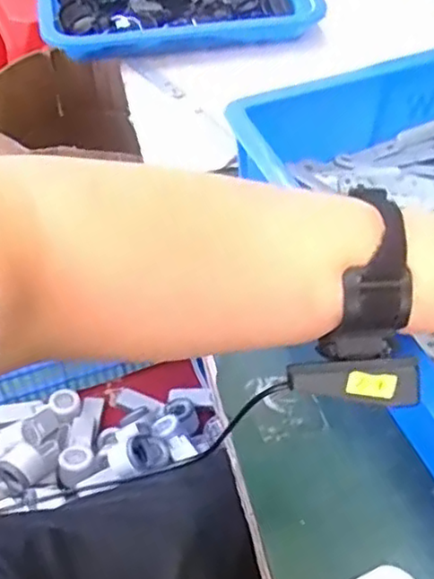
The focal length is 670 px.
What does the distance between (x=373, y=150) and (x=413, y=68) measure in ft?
0.255

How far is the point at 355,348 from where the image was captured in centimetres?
35.6

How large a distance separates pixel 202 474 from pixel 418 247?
0.332 metres

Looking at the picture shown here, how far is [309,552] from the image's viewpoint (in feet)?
1.331

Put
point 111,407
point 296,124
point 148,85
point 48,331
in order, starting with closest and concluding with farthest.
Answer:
point 48,331
point 296,124
point 148,85
point 111,407

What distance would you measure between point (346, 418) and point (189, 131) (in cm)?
38.9

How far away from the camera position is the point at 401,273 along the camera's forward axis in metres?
0.337

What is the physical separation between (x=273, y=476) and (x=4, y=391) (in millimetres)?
921

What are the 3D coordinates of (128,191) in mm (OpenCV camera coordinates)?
(-43, -47, 329)

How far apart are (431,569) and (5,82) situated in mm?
1245

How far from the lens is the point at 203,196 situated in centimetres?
33.6

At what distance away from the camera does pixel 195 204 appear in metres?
0.335

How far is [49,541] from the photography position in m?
0.510

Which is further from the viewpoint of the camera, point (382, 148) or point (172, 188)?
point (382, 148)

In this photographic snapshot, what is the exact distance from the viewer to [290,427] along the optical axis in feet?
1.526

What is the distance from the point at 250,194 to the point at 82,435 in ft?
3.200

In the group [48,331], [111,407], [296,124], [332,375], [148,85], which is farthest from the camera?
[111,407]

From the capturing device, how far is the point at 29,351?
1.063 feet

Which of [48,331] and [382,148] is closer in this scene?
[48,331]

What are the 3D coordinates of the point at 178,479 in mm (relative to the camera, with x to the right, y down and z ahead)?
(-34, 171, 599)

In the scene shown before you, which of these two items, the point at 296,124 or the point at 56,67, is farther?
the point at 56,67

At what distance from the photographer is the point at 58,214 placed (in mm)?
318

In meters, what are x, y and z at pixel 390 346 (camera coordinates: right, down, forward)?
(0.093, 0.031, 0.362)
